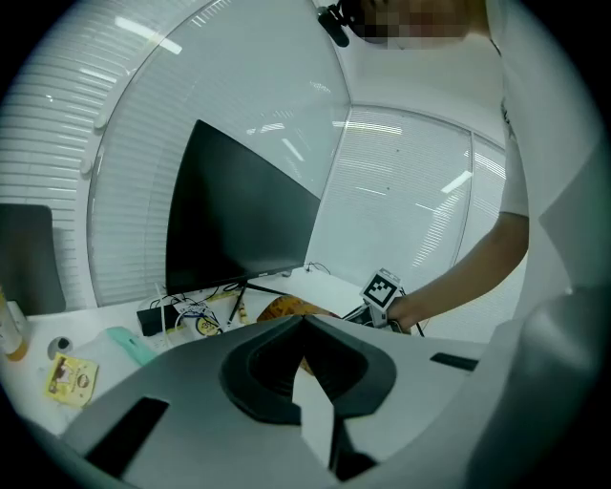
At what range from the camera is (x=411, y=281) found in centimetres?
93.1

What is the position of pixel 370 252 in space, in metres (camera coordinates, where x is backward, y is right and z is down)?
(-1.053, 0.515, 0.064)

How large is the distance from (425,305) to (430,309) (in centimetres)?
1.6

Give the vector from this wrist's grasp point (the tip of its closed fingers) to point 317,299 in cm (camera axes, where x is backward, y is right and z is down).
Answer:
(-57.2, 5.8, 21.8)

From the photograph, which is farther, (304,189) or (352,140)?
(352,140)

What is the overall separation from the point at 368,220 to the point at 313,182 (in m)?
0.508

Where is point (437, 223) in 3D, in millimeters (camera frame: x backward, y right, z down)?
(-850, 1002, -153)

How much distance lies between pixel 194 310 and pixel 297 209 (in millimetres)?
489

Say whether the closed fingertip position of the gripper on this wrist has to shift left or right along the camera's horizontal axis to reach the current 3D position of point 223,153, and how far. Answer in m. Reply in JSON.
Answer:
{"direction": "left", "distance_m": 0.182}

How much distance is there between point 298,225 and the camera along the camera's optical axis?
0.613 meters

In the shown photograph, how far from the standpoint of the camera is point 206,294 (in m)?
0.432

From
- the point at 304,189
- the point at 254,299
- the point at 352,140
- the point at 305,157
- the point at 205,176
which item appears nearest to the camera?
the point at 205,176

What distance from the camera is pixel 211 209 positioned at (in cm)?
28.3

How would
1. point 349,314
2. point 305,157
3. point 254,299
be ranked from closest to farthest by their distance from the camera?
point 349,314 < point 254,299 < point 305,157

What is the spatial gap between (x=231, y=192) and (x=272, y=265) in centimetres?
31.2

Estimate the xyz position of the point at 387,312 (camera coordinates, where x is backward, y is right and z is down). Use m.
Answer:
(-0.262, 0.174, 0.144)

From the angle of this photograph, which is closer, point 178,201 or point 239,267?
point 178,201

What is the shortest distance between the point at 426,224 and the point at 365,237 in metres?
0.483

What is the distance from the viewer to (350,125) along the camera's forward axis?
108.5 centimetres

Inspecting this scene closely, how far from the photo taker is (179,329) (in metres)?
0.244

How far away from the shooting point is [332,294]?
79.4cm

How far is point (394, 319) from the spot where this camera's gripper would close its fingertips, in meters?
0.262

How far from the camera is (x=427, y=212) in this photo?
2.878 feet

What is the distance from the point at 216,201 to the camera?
0.287m

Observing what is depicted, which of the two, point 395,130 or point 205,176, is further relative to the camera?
point 395,130

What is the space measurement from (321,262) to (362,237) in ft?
1.307

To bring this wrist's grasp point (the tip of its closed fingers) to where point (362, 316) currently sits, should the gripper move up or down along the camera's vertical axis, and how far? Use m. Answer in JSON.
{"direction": "down", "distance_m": 0.106}
